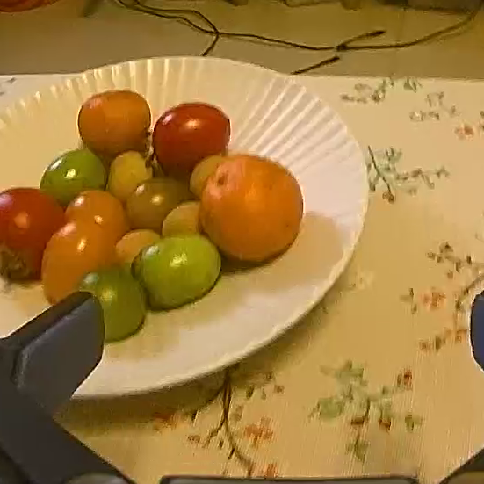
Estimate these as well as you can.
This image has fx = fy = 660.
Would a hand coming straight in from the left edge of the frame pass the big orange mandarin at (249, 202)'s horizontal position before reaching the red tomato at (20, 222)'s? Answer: no
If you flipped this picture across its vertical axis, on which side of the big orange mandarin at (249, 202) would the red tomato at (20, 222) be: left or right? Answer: right
